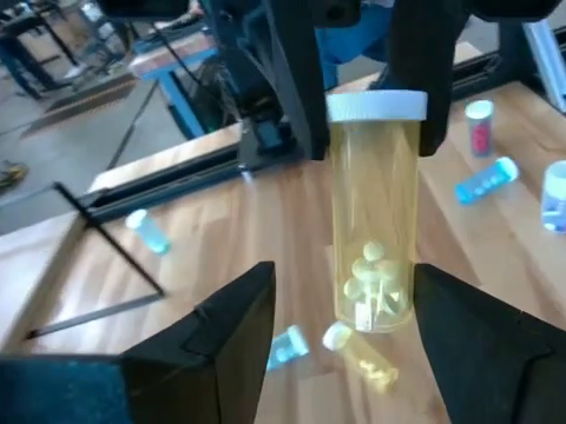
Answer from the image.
With this view, which vertical direction should the gripper go to avoid bumping into the yellow medicine bottle at x=377, y=117?
Down.
Seen in this image, does the gripper lie left or right of the light blue bottle at x=493, y=177?
Left.
Look at the light blue bottle at x=493, y=177: is the yellow medicine bottle at x=377, y=117 to its left or its right in the photo?
Left.
Would the fingertips go beyond being level with the light blue bottle at x=493, y=177 if the gripper moved 0.2 m the way it points?
Nope.
Moving the light blue bottle at x=493, y=177 so it sits at the yellow medicine bottle at x=377, y=117: farther from the camera, or closer to the camera?
Closer.
